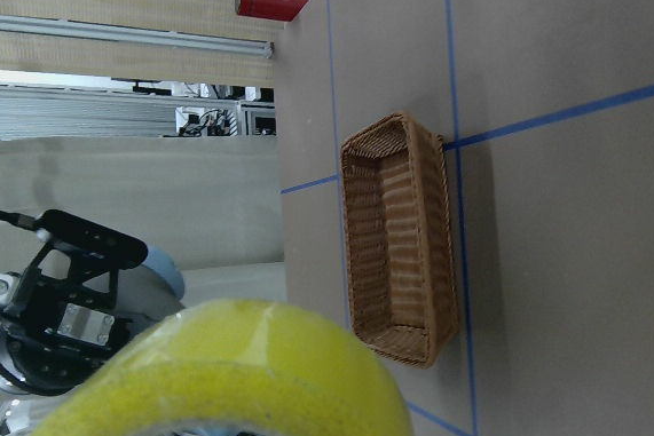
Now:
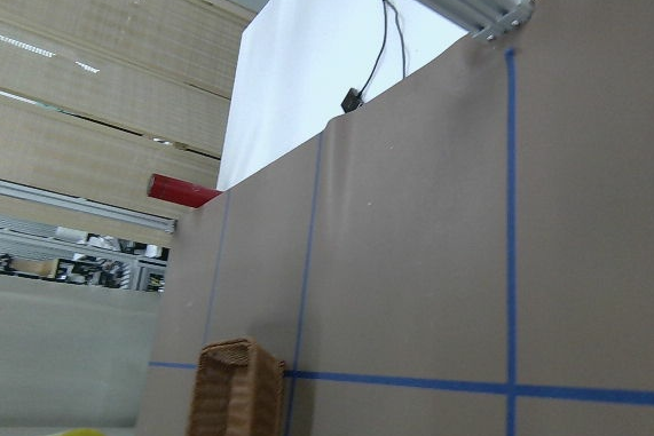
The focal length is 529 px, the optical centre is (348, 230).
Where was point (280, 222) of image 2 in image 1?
out of view
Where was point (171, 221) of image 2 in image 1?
[266, 44]
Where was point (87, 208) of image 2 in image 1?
[180, 42]
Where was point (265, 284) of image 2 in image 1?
[397, 62]
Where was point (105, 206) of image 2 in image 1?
[197, 37]
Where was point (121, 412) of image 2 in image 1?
[263, 250]
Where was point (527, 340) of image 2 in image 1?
out of view
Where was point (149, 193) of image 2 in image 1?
[238, 12]
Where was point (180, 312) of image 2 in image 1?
[301, 133]
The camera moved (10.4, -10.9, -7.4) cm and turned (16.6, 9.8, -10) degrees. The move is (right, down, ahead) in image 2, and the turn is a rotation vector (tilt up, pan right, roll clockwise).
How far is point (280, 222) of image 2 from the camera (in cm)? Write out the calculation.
In image 1: out of view, so can't triangulate
Depth by eye ~ 97.0 cm
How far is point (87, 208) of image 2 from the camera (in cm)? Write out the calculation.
In image 1: (180, 42)
Lens distortion: small
Corrected for the turn = (180, 42) rotated by (-16.6, -9.8, 10) degrees = (112, 162)
Disparity in y = 162 - 208 = -46 px
Pixels from centre = 162 - 230 = -68 px
Depth = (focal length * move down - pixels from centre * move ahead) / disparity = (529 * (-10.9) - (-68) * (-7.4)) / (-46) = (-5766.1 - 503.2) / (-46) = -6269.3 / (-46) = 136.3 cm
